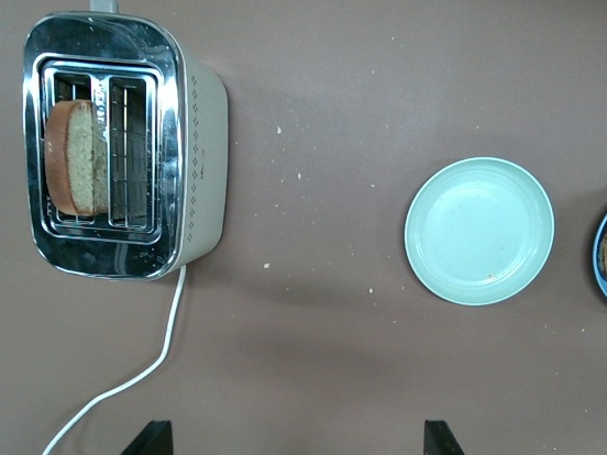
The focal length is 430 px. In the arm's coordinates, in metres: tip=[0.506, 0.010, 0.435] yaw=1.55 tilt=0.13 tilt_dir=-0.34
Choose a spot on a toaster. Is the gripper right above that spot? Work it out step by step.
Toaster: pixel (158, 101)
Going straight down, the gripper lands at: (332, 245)
Gap right in the image ≈ -0.153 m
Gap up in the image ≈ 0.167 m
Image right, in the arm's axes = (cos(yaw), sin(yaw)) = (cos(1.55), sin(1.55)) = (0.021, 1.000)
Image up, in the arm's axes = (-sin(yaw), cos(yaw)) = (-1.000, 0.021)
Move = gap right · image right + gap up · image up = -0.153 · (0.021, 1.000) + 0.167 · (-1.000, 0.021) = (-0.170, -0.149) m
Target = tip + move = (0.506, 0.010) + (-0.170, -0.149) = (0.336, -0.139) m
Length of the move = √((-0.170)² + (-0.149)²) = 0.226 m
Lined up (within 0.02 m)? 0.226 ≥ 0.02, so no
